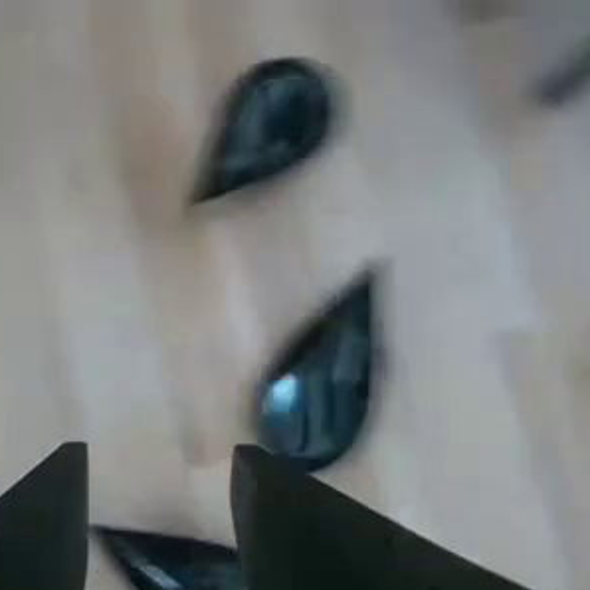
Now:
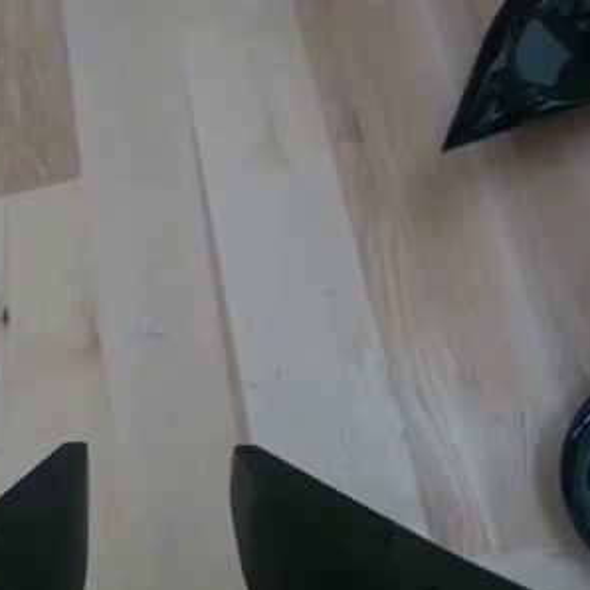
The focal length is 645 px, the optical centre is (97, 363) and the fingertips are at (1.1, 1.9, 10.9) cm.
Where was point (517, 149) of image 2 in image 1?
[233, 203]
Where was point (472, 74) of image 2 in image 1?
[206, 145]
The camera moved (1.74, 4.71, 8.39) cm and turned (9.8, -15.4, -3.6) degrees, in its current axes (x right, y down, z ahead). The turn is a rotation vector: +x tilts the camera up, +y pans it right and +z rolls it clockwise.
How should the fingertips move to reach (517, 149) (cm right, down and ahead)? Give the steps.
Same point in image 1: (233, 203)
Lens distortion: small
Corrected for the turn = (233, 203) rotated by (-9.8, 15.4, 3.6) degrees = (431, 322)
Disparity in y = 322 - 149 = 173 px
Pixels from centre = 322 - 363 = -41 px
Depth = (focal length * move down - pixels from centre * move ahead) / disparity = (645 * 4.71 - (-41) * 8.39) / 173 = (3037.95 - (-343.99)) / 173 = 3381.94 / 173 = 19.5 cm
Right of the camera ~ 12.9 cm
Down from the camera ~ -6.6 cm
Offset = (right, down, depth) - fingertips = (12.9, -6.6, 19.5) - (1.1, 1.9, 10.9) = (11.8, -8.5, 8.6) cm
If I closed now, would that point be between the fingertips? no
